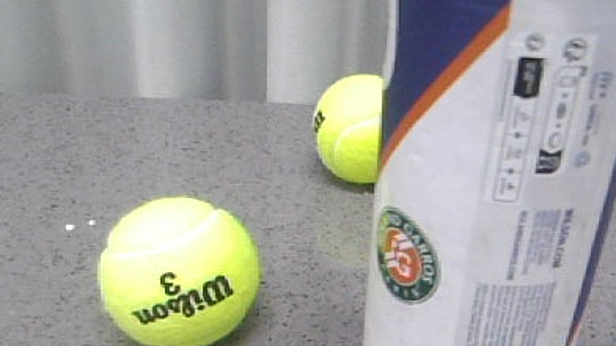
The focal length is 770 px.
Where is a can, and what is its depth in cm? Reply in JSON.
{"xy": [524, 16], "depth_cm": 17.6}
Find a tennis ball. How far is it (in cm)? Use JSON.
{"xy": [178, 274], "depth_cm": 31.8}
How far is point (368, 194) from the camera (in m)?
0.492
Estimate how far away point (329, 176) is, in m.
0.506
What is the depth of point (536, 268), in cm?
21.7
